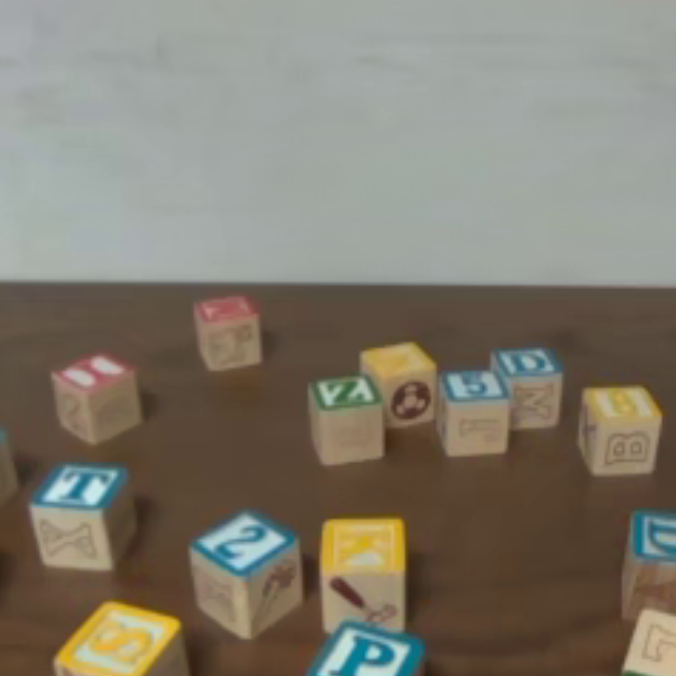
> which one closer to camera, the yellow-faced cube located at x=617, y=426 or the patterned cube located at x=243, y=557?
The patterned cube.
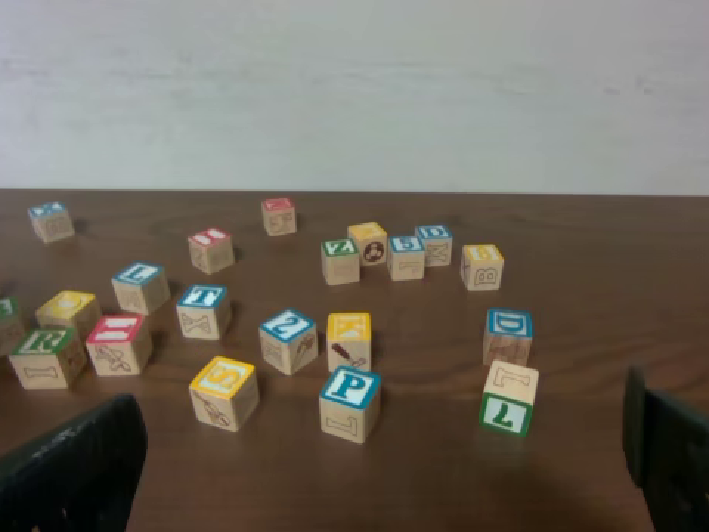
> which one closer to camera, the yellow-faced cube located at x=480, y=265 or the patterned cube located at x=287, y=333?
The patterned cube.
